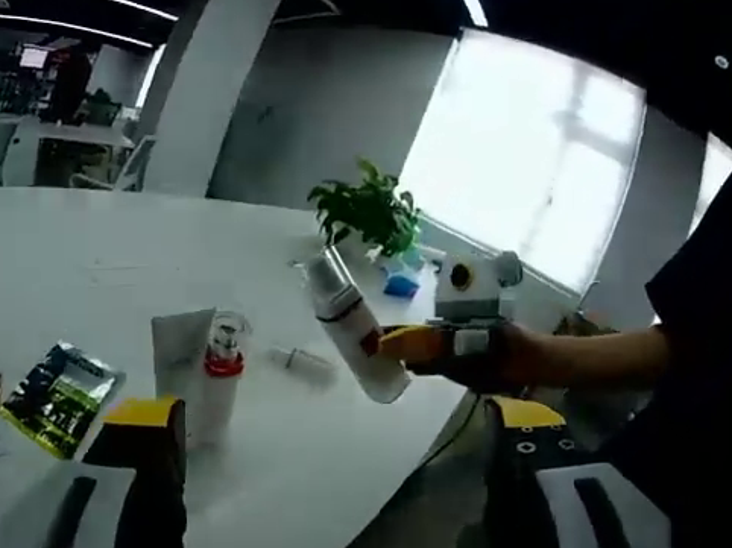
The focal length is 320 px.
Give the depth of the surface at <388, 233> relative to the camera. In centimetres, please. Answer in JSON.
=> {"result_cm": 108.0}
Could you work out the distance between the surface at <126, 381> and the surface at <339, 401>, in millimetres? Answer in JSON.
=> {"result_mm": 313}
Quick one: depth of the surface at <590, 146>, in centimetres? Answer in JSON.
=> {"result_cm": 186.6}
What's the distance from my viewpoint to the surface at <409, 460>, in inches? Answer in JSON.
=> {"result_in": 15.8}
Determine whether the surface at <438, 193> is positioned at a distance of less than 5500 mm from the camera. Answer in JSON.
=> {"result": true}
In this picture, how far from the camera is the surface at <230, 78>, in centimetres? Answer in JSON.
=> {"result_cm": 247.2}
